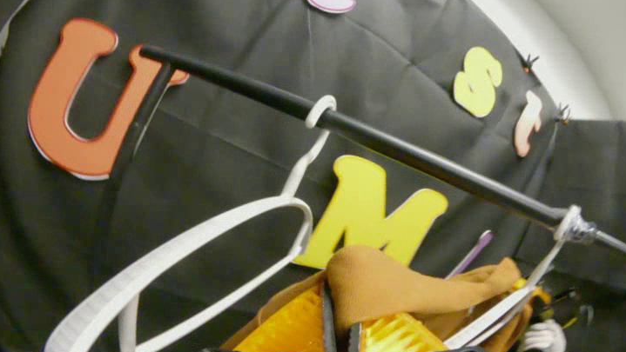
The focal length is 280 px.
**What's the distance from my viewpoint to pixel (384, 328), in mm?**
approximately 95 millimeters

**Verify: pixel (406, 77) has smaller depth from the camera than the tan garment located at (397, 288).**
no

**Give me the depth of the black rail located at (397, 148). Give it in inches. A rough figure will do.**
approximately 7 inches

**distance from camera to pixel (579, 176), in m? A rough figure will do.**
approximately 0.68 meters

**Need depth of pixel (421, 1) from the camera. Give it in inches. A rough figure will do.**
approximately 20 inches

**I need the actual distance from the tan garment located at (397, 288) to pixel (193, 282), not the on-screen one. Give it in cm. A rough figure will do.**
approximately 46 centimeters

